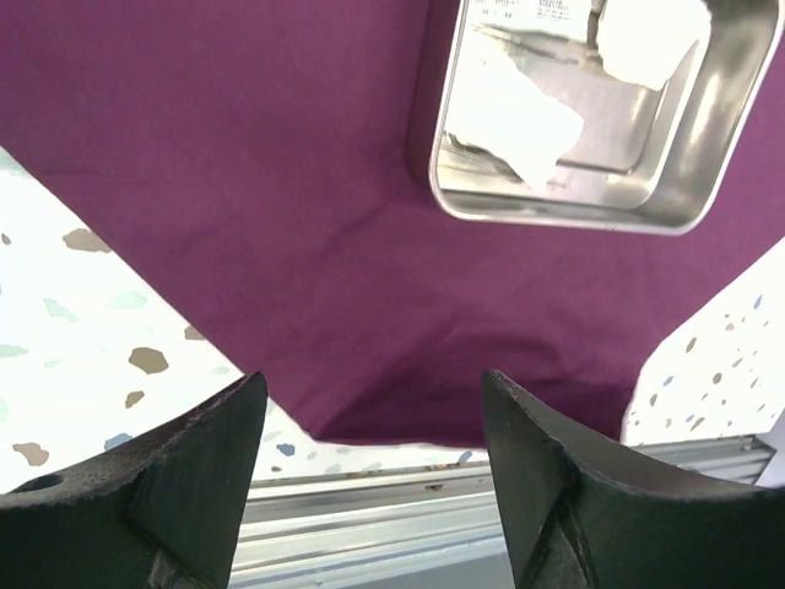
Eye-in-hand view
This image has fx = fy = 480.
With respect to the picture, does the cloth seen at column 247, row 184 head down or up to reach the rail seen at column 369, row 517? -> down
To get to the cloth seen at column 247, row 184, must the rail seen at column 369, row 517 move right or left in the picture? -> left
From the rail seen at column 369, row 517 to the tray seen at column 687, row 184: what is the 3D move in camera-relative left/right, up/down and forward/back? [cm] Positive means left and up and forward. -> -24.1, +26.9, -4.6
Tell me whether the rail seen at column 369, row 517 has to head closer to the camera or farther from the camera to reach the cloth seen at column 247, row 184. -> closer
